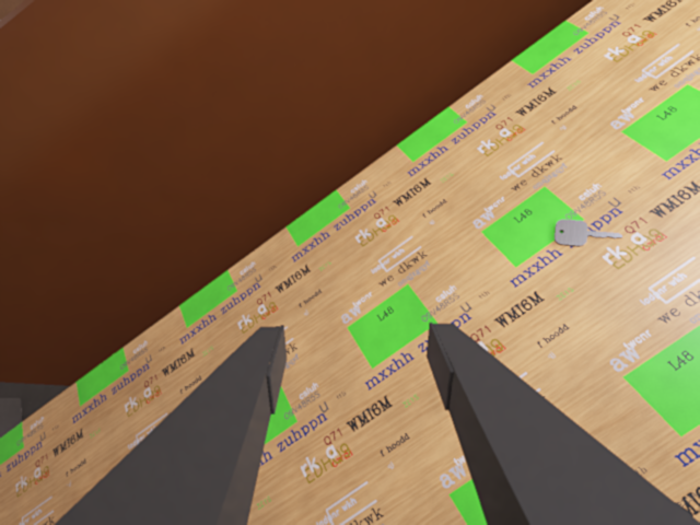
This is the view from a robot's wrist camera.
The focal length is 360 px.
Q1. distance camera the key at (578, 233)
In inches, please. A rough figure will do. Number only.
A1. 13

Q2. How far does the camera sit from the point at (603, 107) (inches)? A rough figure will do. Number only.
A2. 15

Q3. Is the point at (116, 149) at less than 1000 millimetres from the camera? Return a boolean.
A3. true

